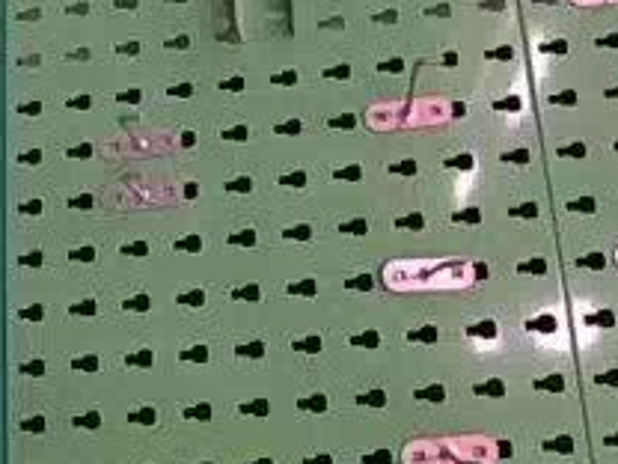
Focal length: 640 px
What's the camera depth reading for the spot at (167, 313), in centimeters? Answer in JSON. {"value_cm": 58.0}
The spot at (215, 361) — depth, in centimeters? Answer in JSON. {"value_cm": 56.9}
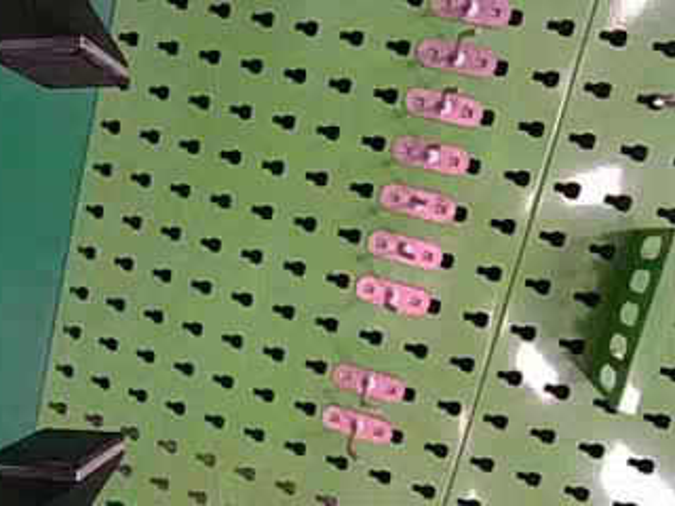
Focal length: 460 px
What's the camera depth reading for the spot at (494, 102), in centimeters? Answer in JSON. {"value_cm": 47.6}
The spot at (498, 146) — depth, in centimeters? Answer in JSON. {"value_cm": 47.8}
